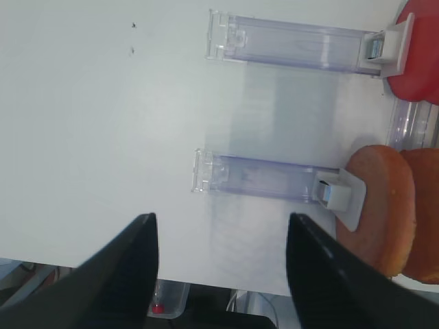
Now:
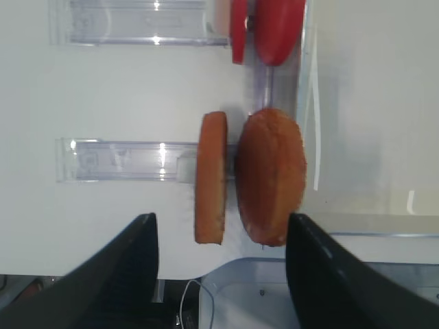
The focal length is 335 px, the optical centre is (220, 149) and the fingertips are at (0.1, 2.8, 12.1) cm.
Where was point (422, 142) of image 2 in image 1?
out of view
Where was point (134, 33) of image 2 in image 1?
[285, 54]
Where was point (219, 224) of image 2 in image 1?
[402, 262]
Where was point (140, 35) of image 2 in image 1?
[292, 57]
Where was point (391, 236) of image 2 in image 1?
out of view
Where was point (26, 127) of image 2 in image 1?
[166, 135]
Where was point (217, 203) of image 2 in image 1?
[407, 244]
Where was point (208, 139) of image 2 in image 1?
[398, 178]
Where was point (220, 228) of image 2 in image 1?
[401, 266]
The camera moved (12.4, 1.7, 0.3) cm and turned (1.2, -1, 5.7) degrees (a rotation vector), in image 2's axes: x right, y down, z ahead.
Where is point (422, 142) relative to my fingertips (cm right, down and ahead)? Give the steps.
Same point in image 1: out of view, so can't triangulate
Estimated depth ≈ 28.6 cm
Right of the camera ≈ 17.1 cm
Down from the camera ≈ -0.5 cm
From the fingertips = (right, down, depth) − fingertips = (17.1, -0.5, 28.6) − (0.1, 2.8, 12.1) = (17.0, -3.3, 16.5) cm
Between the fingers? no
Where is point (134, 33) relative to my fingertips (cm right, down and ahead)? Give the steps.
Same point in image 1: (285, 54)
Lens distortion: small
With the camera's turn undone = (285, 54) rotated by (-1.2, 1, -5.7) degrees = (281, 55)
Shift in x = 281 − 134 = 147 px
Pixels from centre = 281 − 220 = 61 px
Depth = (focal length × move right − pixels from centre × move ahead) ÷ shift = (335 × 12.4 − 61 × 0.3) ÷ 147 = (4154 − 18.3) ÷ 147 = 4135.7 ÷ 147 = 28.1 cm
Right of the camera = (x − centre x) × depth ÷ focal length = (134 − 220) × 28.1 ÷ 335 = -7.2 cm
Down from the camera = (y − centre y) × depth ÷ focal length = (33 − 149) × 28.1 ÷ 335 = -9.7 cm
From the fingertips = (right, down, depth) − fingertips = (-7.2, -9.7, 28.1) − (0.1, 2.8, 12.1) = (-7.3, -12.5, 16.0) cm
Between the fingers? no
